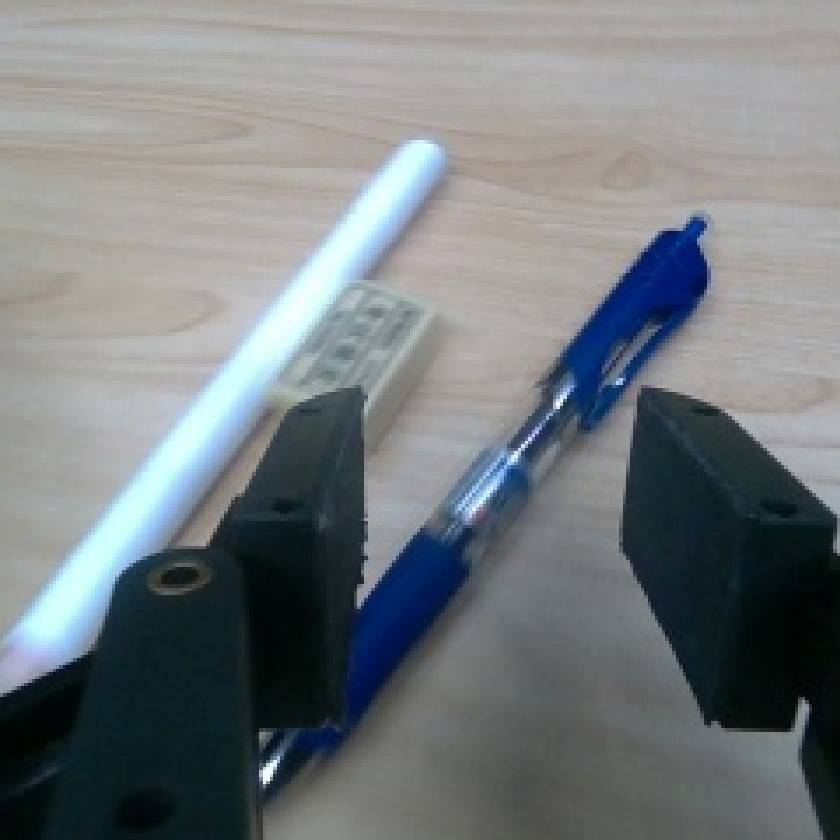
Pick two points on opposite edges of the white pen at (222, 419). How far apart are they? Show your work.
Actual span ≈ 1.2 cm
Edge pixels: (196, 399), (243, 435)
Span in the image = √((243 - 196)² + (435 - 399)²) = 59 px
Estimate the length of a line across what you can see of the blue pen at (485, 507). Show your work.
Actual span ≈ 1.2 cm
Edge pixels: (455, 483), (506, 525)
Span in the image = √((506 - 455)² + (525 - 483)²) = 66 px
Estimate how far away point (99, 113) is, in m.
0.226
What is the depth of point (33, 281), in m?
0.190
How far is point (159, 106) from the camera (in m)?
0.224
